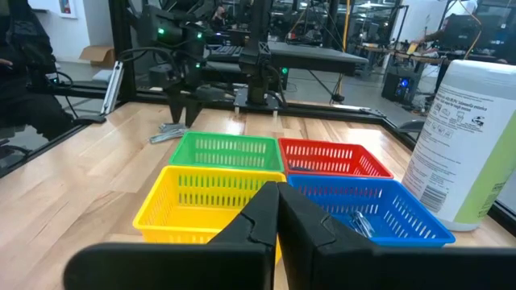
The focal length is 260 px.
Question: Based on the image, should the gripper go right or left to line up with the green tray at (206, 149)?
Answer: Left.

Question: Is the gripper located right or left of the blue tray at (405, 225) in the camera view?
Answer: Left.

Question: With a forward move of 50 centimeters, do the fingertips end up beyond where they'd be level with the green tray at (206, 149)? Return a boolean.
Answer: True

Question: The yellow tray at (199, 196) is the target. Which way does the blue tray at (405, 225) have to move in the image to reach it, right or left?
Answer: Left.

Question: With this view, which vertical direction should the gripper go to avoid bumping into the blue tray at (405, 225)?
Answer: Up.

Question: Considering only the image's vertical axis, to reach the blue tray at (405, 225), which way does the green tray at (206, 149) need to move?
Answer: Down.

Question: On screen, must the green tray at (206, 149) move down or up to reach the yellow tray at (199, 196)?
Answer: Down.

